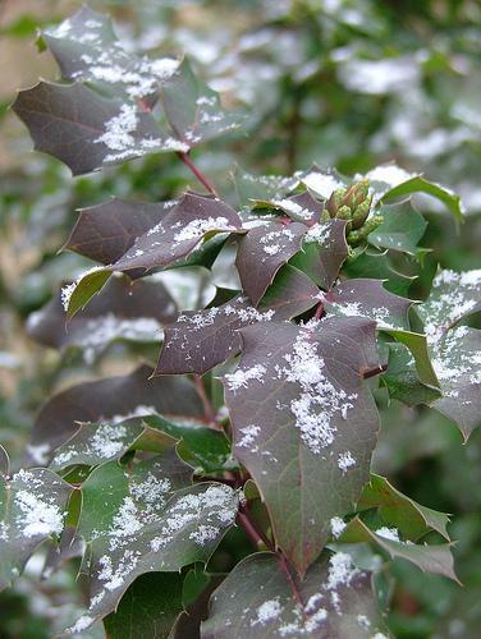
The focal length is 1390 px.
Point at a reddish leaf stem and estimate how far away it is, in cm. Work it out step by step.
Position in the image: (269, 545)
Edge pixels: (239, 509), (303, 611)
Apparent span = sqrt((303 - 239)^2 + (611 - 509)^2) = 120 px
Actual span: about 2.9 cm
Depth = focal length * actual span / apparent span = 1390 * 2.9 / 120 = 33.6 cm
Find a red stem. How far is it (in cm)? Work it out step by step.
Position in the image: (205, 400)
Edge pixels: (195, 373), (216, 427)
Apparent span = sqrt((216 - 195)^2 + (427 - 373)^2) = 58 px
Actual span: about 1.7 cm
Depth = focal length * actual span / apparent span = 1390 * 1.7 / 58 = 40.7 cm
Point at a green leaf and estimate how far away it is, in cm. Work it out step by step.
Position in the image: (303, 424)
Edge pixels: (301, 573), (308, 325)
Apparent span = sqrt((308 - 301)^2 + (573 - 325)^2) = 248 px
Actual span: about 5.2 cm
Depth = focal length * actual span / apparent span = 1390 * 5.2 / 248 = 29.1 cm
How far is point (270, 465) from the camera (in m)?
0.285
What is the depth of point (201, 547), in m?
0.308
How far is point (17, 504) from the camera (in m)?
0.306
